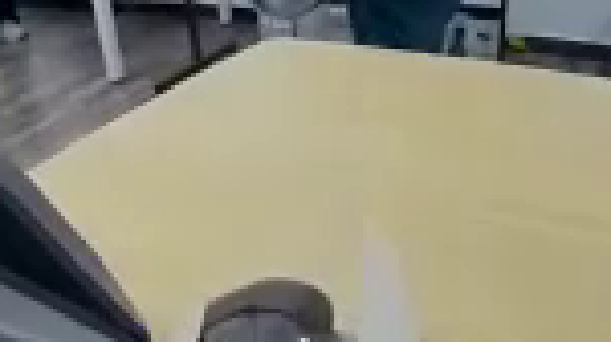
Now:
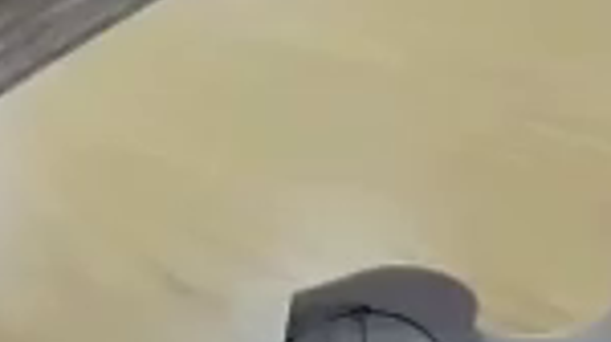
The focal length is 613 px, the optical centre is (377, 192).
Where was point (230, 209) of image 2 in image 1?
[169, 256]
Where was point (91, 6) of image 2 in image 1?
[53, 132]
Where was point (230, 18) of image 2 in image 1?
[172, 128]
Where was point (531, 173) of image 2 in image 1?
[389, 221]
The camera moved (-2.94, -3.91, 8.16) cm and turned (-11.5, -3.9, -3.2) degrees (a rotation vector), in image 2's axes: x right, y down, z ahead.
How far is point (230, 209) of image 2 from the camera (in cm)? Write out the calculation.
Same point in image 1: (169, 256)
Lens distortion: too large to triangulate
Depth by eye ~ 21.7 cm
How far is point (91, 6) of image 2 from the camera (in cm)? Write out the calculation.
Same point in image 1: (53, 132)
Lens distortion: too large to triangulate
Depth by eye ~ 205.4 cm
